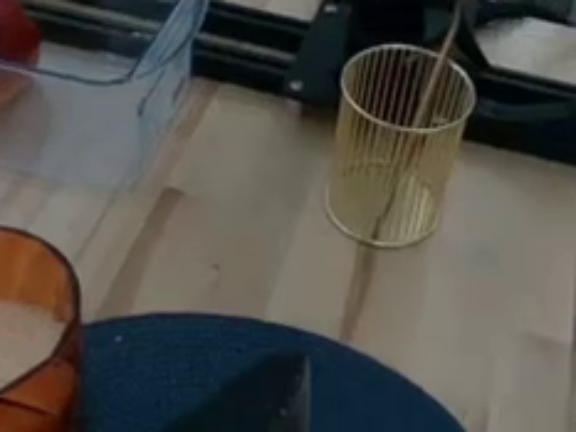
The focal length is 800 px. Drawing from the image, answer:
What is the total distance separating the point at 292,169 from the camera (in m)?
0.57

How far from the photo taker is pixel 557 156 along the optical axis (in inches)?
23.18

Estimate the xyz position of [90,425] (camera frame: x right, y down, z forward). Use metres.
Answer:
(-0.101, 0.109, 0.425)

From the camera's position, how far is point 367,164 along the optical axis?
488 mm

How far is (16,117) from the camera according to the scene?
0.51 meters

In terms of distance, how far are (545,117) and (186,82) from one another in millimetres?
260

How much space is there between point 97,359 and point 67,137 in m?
0.14

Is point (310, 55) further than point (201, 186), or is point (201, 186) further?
point (310, 55)

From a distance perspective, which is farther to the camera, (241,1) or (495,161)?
(241,1)

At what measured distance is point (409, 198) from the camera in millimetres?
499

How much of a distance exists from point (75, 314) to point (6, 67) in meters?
0.20

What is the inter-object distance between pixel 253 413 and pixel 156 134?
1.587ft

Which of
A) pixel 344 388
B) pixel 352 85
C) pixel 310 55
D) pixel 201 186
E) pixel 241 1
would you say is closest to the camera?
pixel 344 388

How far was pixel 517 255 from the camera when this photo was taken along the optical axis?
52.5 centimetres

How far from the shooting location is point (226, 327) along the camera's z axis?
47.1cm

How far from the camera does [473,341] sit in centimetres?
47.6

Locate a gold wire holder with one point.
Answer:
[401,146]

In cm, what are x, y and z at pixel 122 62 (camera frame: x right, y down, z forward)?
(-12.3, -11.5, 63.2)
